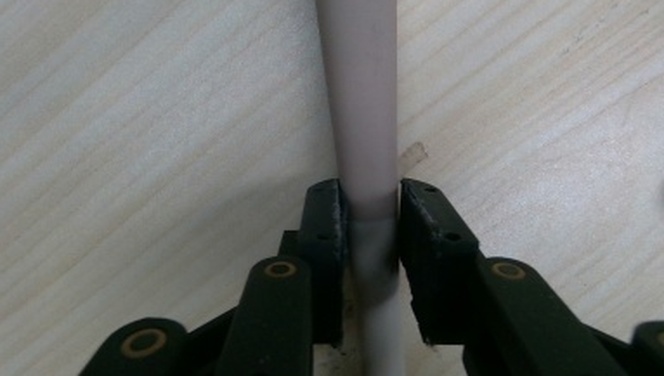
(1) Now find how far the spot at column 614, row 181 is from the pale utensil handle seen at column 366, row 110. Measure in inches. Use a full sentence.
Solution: From the pale utensil handle seen at column 366, row 110 to the spot at column 614, row 181 it is 3.3 inches.
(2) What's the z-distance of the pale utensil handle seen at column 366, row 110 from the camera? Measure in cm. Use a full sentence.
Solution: Relative to the camera, the pale utensil handle seen at column 366, row 110 sits at a depth of 7.8 centimeters.
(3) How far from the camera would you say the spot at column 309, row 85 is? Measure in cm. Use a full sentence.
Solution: The distance between the lens and the spot at column 309, row 85 is 11.1 centimeters.
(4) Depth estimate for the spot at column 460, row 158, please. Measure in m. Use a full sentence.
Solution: The spot at column 460, row 158 is at a depth of 0.111 meters.
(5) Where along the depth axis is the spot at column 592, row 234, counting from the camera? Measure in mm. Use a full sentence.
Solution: Along the camera's viewing axis, the spot at column 592, row 234 is 112 millimeters out.
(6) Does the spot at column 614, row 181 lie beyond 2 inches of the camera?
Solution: Yep
